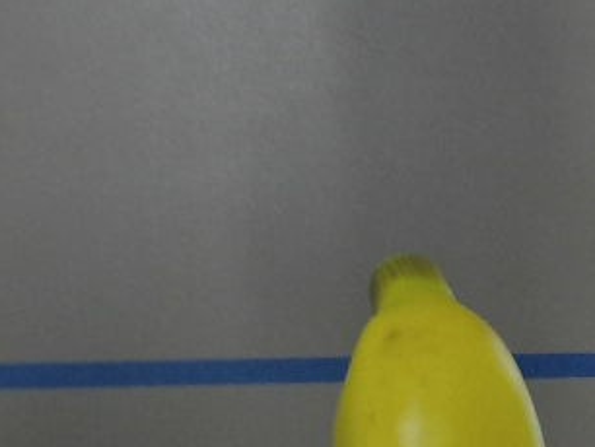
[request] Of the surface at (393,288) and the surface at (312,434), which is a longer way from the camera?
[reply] The farther one is the surface at (312,434).
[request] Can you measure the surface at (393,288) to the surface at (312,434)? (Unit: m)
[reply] Best guess: 0.226 m.
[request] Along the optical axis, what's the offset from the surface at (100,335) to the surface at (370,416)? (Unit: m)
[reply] I'd say -0.253 m.
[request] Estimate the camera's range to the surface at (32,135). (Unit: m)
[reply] Around 0.401 m.
